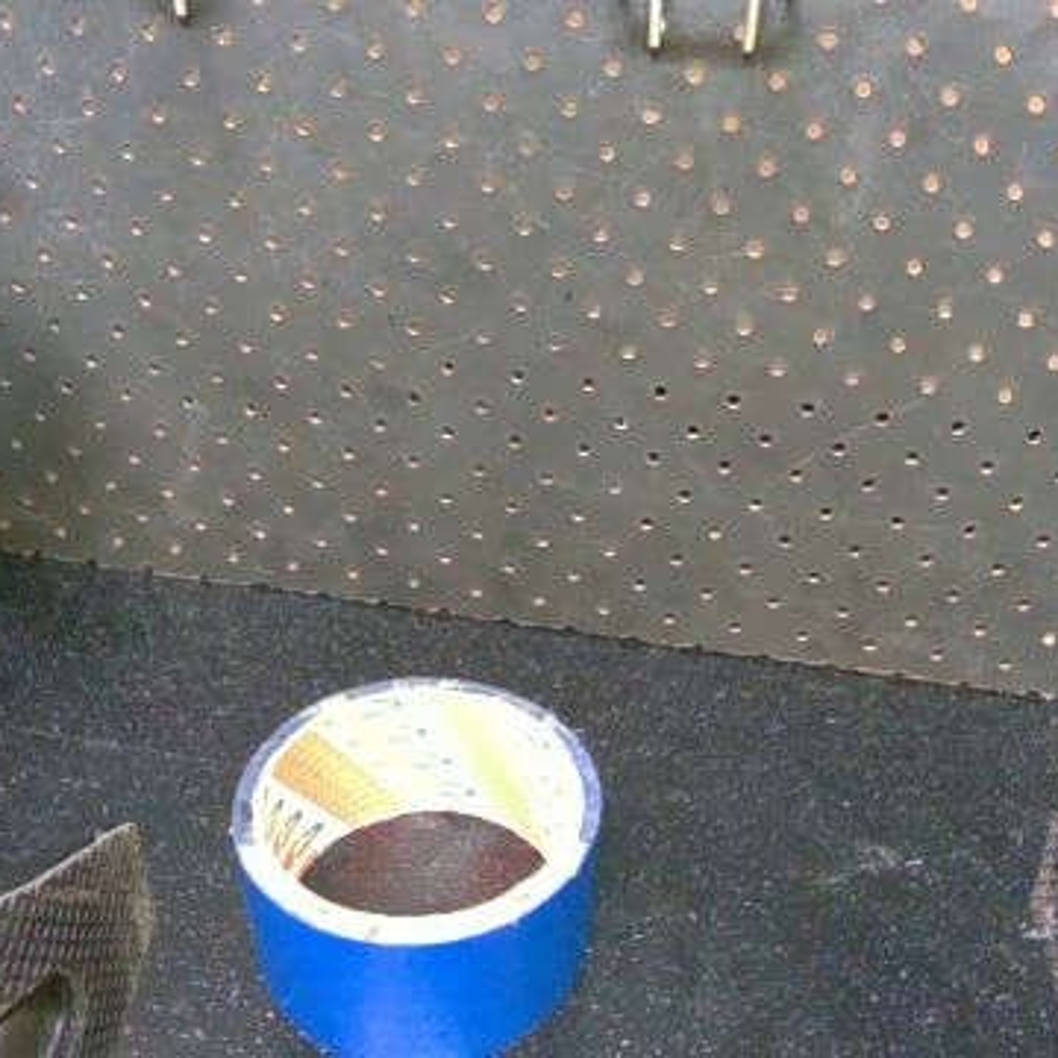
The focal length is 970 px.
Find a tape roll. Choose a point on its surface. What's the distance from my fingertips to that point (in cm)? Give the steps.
Where the fingertips would meet: pixel (597, 834), depth ≈ 9.9 cm
Tape roll: pixel (418, 968), depth ≈ 20.9 cm
Forward = object depth − fingertip depth = 20.9 − 9.9 = 11.0 cm
Right of the fingertips ≈ -3.9 cm
Down from the fingertips ≈ 6.3 cm
Distance = √(forward² + right² + down²) = √(11.0² + (-3.9)² + 6.3²) = 13.3 cm
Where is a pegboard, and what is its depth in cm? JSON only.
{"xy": [936, 348], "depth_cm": 31.9}
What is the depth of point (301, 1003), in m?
0.227
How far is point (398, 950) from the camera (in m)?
0.205
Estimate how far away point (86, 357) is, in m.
0.369
